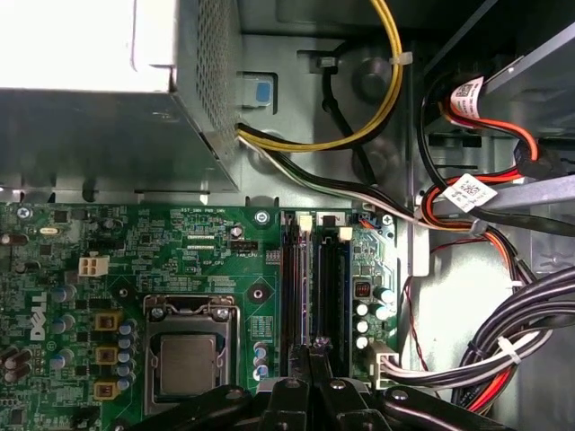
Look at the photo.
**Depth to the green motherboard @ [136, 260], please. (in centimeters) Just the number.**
20.1

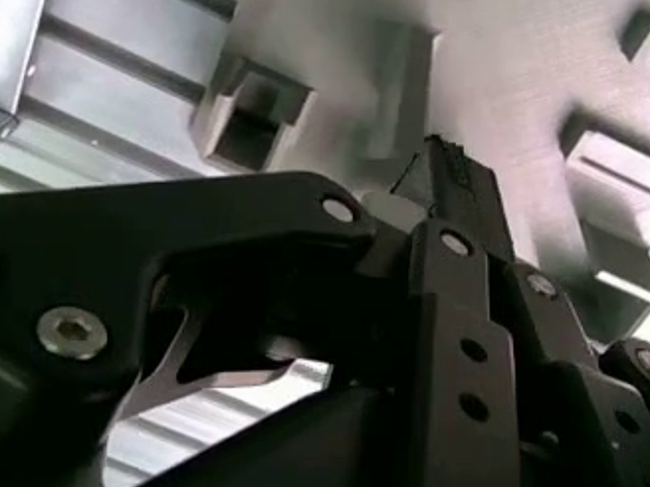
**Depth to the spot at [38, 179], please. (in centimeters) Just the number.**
36.9

